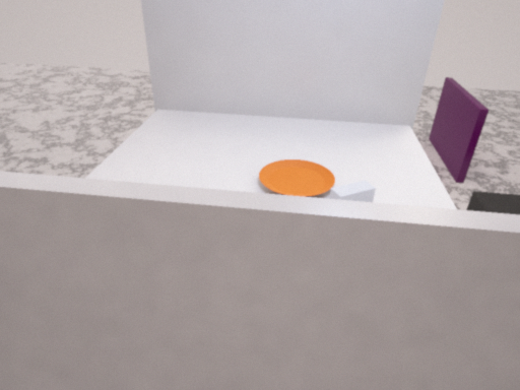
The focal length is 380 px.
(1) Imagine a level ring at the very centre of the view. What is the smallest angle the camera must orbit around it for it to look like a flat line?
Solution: About 32°.
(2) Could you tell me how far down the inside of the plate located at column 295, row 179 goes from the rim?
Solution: About 0.01 m.
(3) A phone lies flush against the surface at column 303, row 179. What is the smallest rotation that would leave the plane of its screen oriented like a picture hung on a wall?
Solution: About 90°.
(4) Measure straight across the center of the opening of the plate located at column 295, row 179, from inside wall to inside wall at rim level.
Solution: About 0.18 m.
